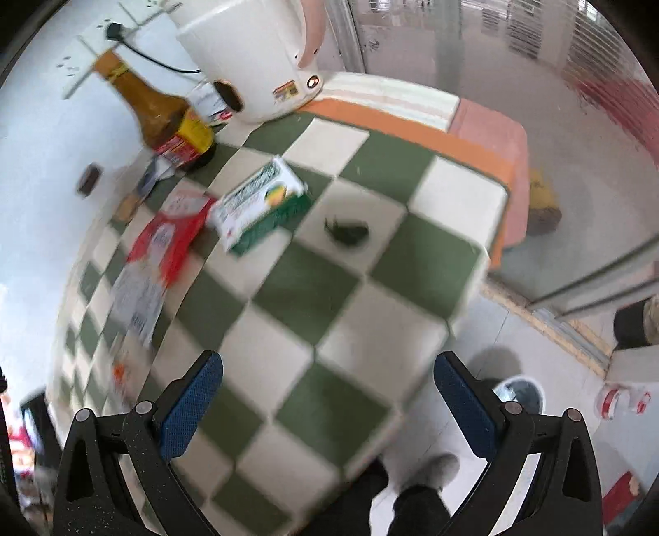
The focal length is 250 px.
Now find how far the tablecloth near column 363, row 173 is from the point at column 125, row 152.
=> 444 millimeters
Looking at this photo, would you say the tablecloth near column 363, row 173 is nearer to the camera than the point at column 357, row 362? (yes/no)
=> no
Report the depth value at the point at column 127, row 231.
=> 350 millimeters
